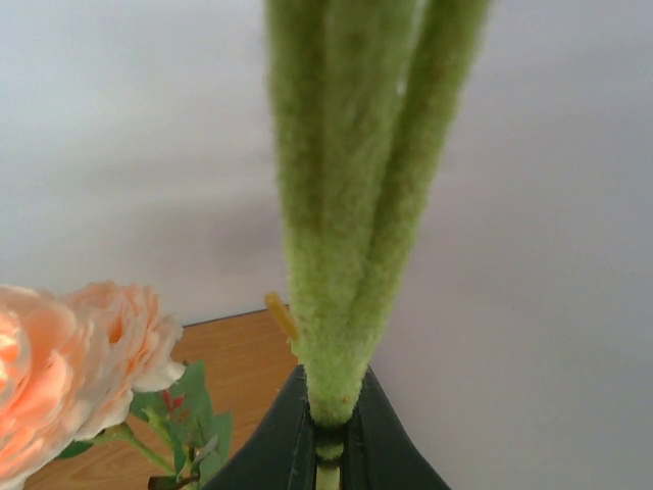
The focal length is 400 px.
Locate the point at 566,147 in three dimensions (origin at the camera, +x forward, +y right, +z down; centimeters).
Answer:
(26.3, 16.0, -6.4)

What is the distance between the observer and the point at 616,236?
0.779ft

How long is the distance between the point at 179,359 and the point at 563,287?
1.800 feet

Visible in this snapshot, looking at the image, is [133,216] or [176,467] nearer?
[176,467]

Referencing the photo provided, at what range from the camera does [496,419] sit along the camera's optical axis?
1.145 feet

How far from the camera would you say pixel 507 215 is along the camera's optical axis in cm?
31.0

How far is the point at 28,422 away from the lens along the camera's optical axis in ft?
0.40

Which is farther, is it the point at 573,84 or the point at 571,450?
the point at 571,450

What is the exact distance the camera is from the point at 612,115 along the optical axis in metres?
0.23

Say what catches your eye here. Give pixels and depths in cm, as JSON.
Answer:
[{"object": "peach flower", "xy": [71, 357], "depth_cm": 13.4}]

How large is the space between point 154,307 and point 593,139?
0.27 m

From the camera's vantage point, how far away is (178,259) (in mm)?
582

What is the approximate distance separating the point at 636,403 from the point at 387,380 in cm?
34.4

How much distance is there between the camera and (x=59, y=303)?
144 millimetres

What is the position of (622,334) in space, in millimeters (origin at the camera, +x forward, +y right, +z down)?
(239, 180, 55)

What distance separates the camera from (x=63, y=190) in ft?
1.50

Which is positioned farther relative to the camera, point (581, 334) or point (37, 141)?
point (37, 141)

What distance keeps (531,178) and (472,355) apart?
0.564ft
